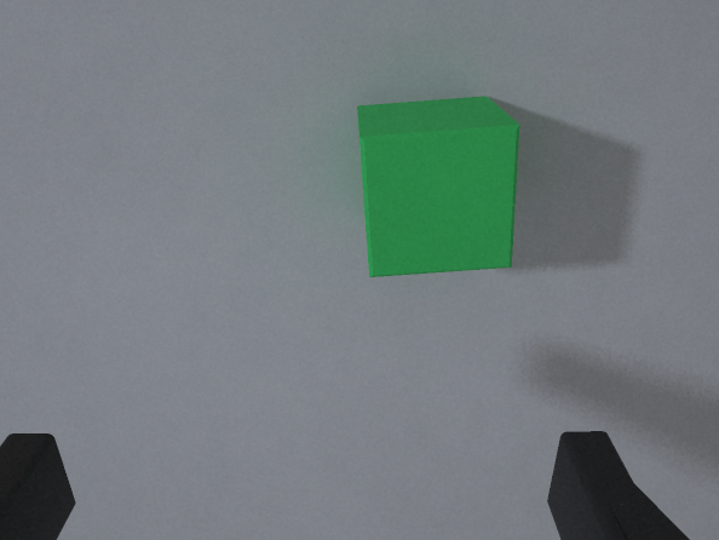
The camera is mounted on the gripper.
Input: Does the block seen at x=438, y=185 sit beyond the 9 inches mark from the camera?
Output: No
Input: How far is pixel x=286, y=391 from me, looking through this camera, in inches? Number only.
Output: 9
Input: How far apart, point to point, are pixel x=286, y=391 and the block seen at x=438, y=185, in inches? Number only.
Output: 5
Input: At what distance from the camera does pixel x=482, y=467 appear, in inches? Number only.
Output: 10
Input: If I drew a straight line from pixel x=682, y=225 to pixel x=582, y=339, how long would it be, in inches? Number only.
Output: 2
